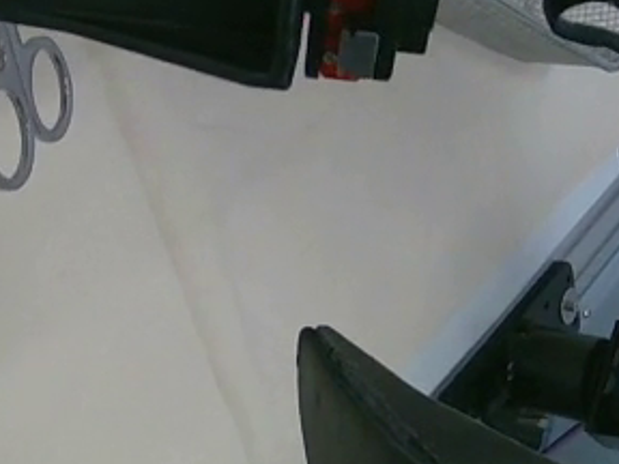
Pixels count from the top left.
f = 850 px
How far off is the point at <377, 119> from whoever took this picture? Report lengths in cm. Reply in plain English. The camera is separated from the point at <377, 119> by 50.5 centimetres.
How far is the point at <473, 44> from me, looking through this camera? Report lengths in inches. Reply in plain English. The point at <473, 44> appears at a camera distance of 22.8 inches.
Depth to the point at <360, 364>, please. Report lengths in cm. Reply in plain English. From where the picture was taken, the point at <360, 364> is about 12.3 centimetres away.
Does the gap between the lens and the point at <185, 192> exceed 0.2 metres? yes
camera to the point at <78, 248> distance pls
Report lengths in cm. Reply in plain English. The range from the camera to the point at <78, 248> is 34.8 centimetres.
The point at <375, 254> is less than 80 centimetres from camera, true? yes
